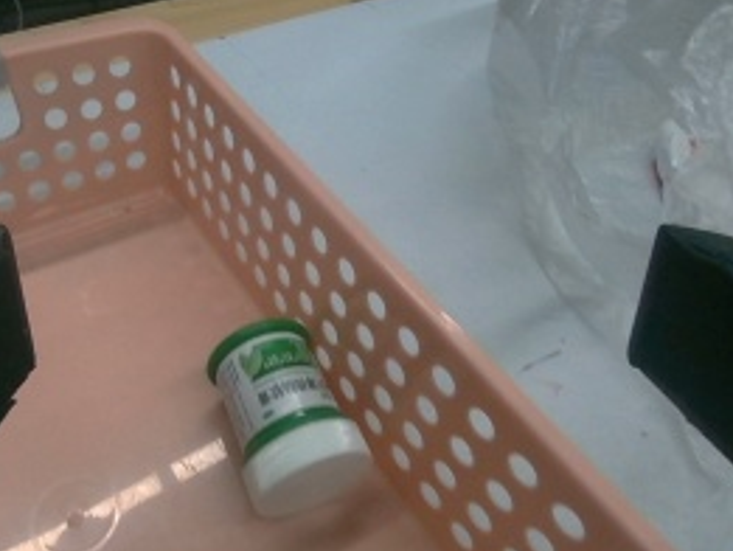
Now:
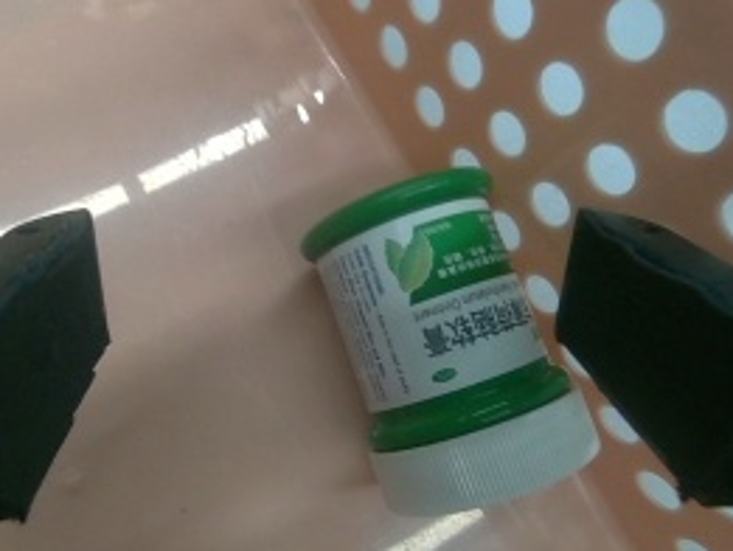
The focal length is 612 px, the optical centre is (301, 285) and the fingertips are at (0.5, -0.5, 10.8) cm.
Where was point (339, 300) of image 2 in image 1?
[223, 395]
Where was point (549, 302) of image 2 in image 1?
[352, 392]
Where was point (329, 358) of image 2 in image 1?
[233, 447]
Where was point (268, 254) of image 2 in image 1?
[197, 392]
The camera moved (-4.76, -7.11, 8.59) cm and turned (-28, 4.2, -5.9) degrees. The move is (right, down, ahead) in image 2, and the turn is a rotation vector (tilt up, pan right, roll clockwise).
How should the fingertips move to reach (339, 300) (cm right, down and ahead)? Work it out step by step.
Match in image 1: (223, 395)
Lens distortion: small
Corrected for the turn = (223, 395) rotated by (28, -4.2, 5.9) degrees = (177, 76)
Shift in y = 76 − 300 = -224 px
Pixels from centre = 76 − 285 = -209 px
Depth = (focal length × move down − pixels from centre × move ahead) ÷ shift = (612 × (-7.11) − (-209) × 8.59) ÷ (-224) = (-4351.32 − (-1795.31)) ÷ (-224) = -2556.01 ÷ (-224) = 11.4 cm
Right of the camera = (x − centre x) × depth ÷ focal length = (339 − 301) × 11.4 ÷ 612 = 0.7 cm
Down from the camera = (y − centre y) × depth ÷ focal length = (300 − 285) × 11.4 ÷ 612 = 0.3 cm
Offset = (right, down, depth) − fingertips = (0.7, 0.3, 11.4) − (0.5, -0.5, 10.8) = (0.2, 0.8, 0.6) cm
If I closed now, would that point be between the fingertips? yes
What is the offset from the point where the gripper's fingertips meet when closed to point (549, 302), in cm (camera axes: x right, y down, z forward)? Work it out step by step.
Match in image 1: (352, 392)
Lens distortion: small
Corrected for the turn = (352, 392) rotated by (28, -4.2, 5.9) degrees = (312, 88)
Shift in x = 312 − 549 = -237 px
Pixels from centre = 312 − 301 = 11 px
Depth = (focal length × move right − pixels from centre × move ahead) ÷ shift = (612 × (-4.76) − 11 × 8.59) ÷ (-237) = (-2913.12 − 94.49) ÷ (-237) = -3007.61 ÷ (-237) = 12.7 cm
Right of the camera = (x − centre x) × depth ÷ focal length = (549 − 301) × 12.7 ÷ 612 = 5.1 cm
Down from the camera = (y − centre y) × depth ÷ focal length = (302 − 285) × 12.7 ÷ 612 = 0.4 cm
Offset = (right, down, depth) − fingertips = (5.1, 0.4, 12.7) − (0.5, -0.5, 10.8) = (4.6, 0.9, 1.9) cm
If I closed now, would that point be between the fingertips? no
